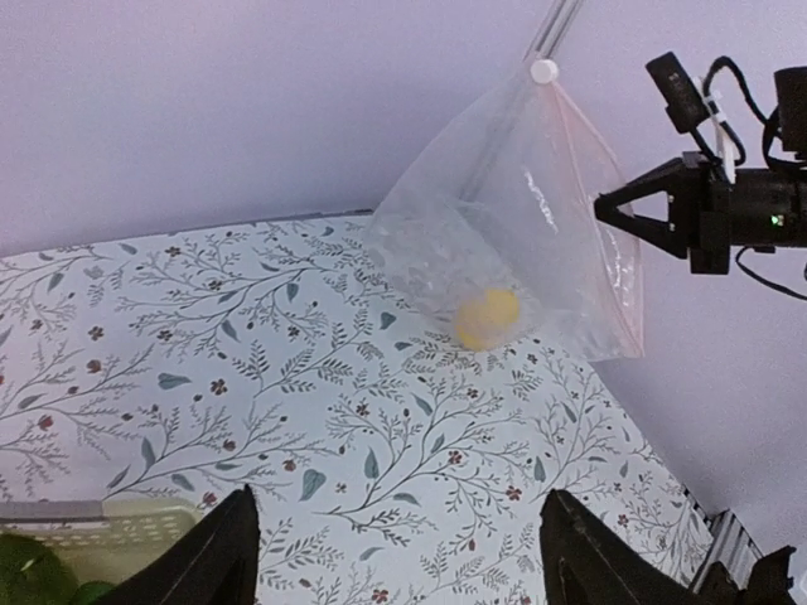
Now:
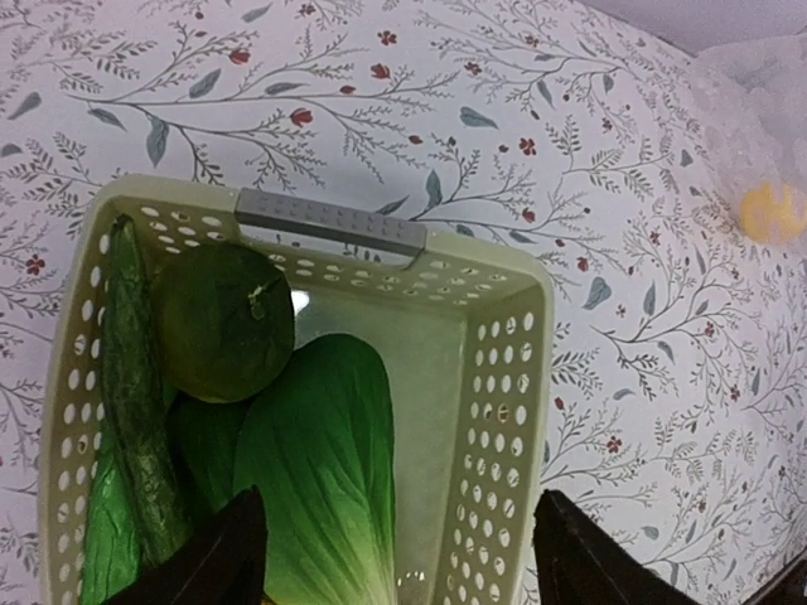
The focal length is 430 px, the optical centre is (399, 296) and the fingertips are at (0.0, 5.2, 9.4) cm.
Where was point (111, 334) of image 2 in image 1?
out of view
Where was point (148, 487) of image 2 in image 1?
out of view
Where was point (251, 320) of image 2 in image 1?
[29, 584]
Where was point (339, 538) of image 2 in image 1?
out of view
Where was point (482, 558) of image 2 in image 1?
out of view
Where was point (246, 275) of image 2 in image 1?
[16, 556]
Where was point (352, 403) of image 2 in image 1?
out of view
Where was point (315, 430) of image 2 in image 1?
out of view
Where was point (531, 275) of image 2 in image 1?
[184, 509]
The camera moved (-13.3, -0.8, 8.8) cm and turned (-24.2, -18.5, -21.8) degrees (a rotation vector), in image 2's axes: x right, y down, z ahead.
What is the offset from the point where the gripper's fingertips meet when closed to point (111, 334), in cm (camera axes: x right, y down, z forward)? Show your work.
In image 1: out of view, so can't triangulate
Depth ≈ 14.2 cm
Right of the camera ≈ -11.2 cm
Down from the camera ≈ 1.5 cm
Offset = (right, down, depth) − fingertips = (-11.2, 1.5, 14.2) − (0.0, 5.2, 9.4) = (-11.2, -3.7, 4.8) cm
Would the fingertips close on that exact spot? no
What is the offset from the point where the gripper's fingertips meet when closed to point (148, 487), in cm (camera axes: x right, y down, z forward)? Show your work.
In image 1: out of view, so can't triangulate
Depth ≈ 14.4 cm
Right of the camera ≈ -10.3 cm
Down from the camera ≈ 7.8 cm
Offset = (right, down, depth) − fingertips = (-10.3, 7.8, 14.4) − (0.0, 5.2, 9.4) = (-10.3, 2.6, 5.0) cm
Would the fingertips close on that exact spot? no
